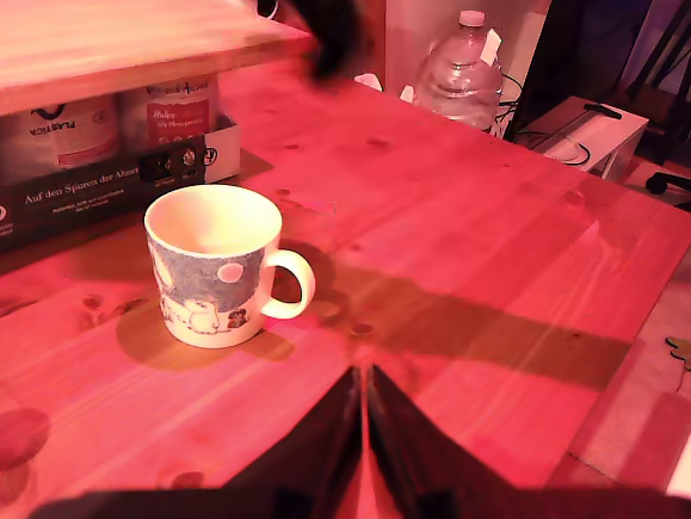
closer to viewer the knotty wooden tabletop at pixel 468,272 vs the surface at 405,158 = knotty wooden tabletop at pixel 468,272
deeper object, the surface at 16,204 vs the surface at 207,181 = surface at 207,181
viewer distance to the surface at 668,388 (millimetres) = 1395
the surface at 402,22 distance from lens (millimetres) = 1280
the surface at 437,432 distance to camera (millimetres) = 96
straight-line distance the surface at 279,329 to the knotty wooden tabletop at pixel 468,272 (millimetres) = 184
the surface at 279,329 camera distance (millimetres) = 391
